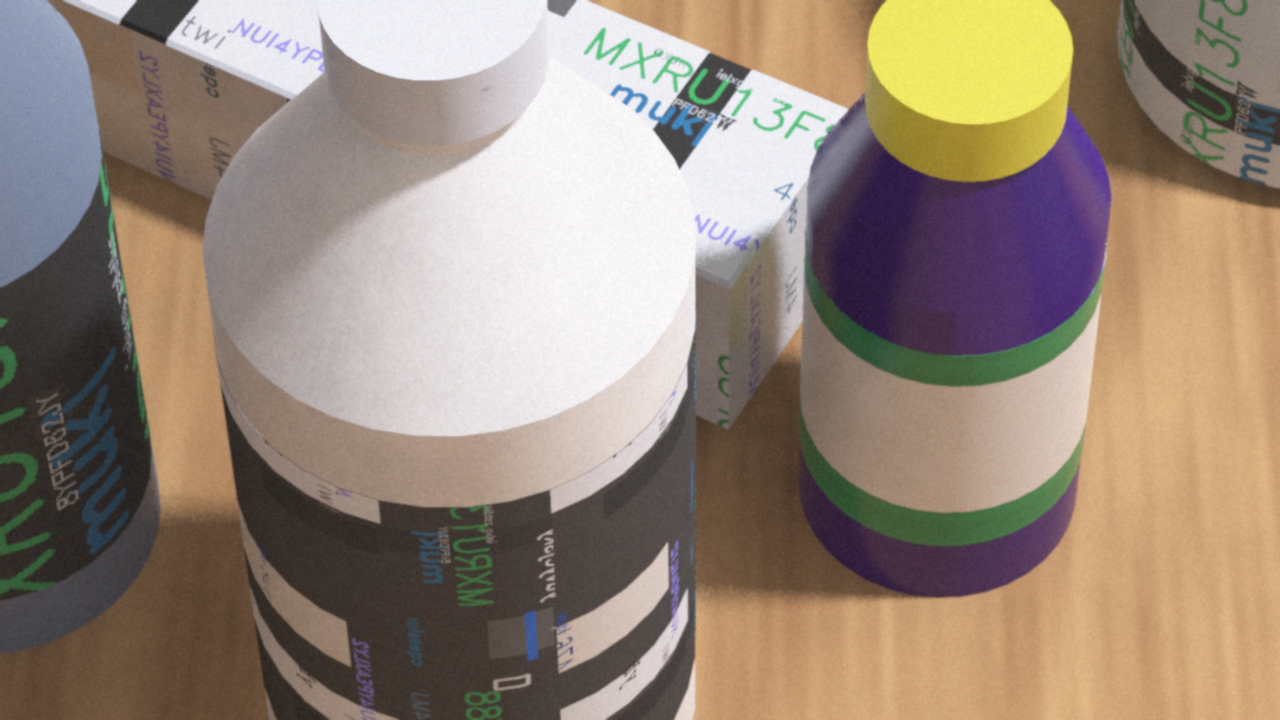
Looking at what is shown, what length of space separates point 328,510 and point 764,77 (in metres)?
0.150

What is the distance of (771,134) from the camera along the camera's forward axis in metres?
0.720

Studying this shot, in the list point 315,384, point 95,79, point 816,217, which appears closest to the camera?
point 315,384

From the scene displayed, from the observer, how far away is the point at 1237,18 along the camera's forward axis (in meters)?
0.728

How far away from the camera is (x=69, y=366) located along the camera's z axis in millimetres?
662

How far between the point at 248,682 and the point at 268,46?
0.358 ft

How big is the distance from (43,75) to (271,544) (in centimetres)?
7.5

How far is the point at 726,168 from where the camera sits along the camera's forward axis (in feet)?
2.349

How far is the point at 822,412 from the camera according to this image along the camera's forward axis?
0.691 meters

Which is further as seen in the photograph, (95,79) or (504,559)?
(95,79)

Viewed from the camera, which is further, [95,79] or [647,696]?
[95,79]

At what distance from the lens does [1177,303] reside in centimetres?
74.8

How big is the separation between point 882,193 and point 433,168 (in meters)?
0.096

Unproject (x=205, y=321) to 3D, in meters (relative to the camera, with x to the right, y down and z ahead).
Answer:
(-0.075, -0.007, 0.748)

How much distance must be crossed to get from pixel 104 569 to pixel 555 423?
0.450ft

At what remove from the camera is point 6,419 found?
0.660m

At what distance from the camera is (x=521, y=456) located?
23.43 inches

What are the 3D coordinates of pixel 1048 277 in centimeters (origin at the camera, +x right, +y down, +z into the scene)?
(6.1, -1.2, 65.2)

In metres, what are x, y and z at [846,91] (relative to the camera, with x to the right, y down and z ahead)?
(0.037, -0.048, 0.778)

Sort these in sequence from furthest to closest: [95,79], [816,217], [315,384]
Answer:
[95,79]
[816,217]
[315,384]

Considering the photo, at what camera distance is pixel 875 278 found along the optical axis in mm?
653

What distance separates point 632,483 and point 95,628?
13.1 centimetres
